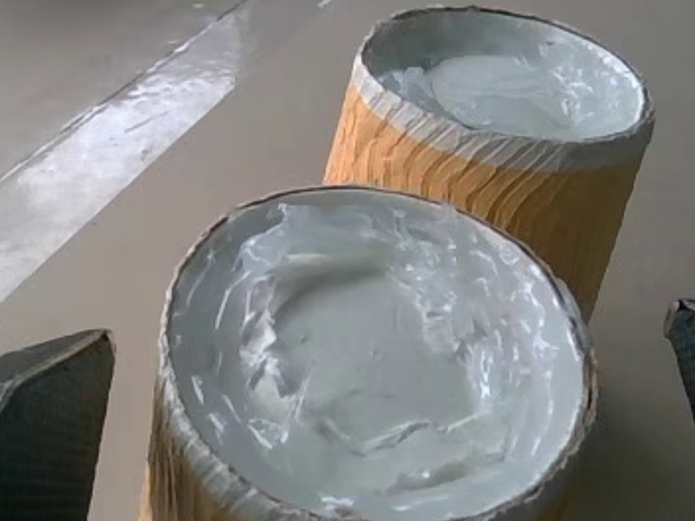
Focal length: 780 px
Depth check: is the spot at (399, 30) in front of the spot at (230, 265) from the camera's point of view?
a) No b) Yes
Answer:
a
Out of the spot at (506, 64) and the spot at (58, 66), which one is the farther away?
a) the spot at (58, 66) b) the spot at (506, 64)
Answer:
a
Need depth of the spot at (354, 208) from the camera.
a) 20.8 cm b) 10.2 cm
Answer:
b
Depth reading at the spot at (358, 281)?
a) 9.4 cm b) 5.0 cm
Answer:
a
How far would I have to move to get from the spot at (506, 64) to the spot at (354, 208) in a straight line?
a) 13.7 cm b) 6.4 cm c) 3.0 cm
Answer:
b
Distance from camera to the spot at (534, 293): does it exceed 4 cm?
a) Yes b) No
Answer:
a
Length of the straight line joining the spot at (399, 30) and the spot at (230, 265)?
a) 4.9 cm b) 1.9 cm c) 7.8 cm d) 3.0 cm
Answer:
c
